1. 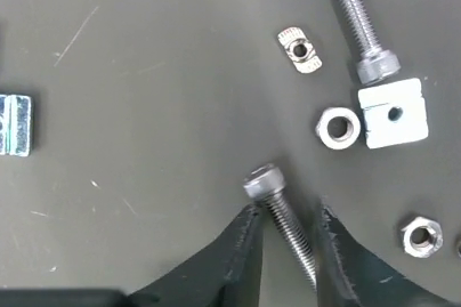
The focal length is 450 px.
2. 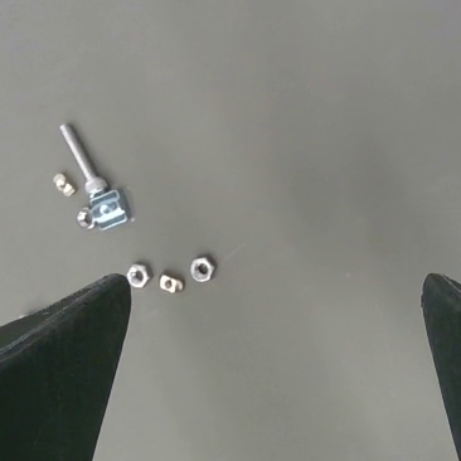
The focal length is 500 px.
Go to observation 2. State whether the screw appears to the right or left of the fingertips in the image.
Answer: left
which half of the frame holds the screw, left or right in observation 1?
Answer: right
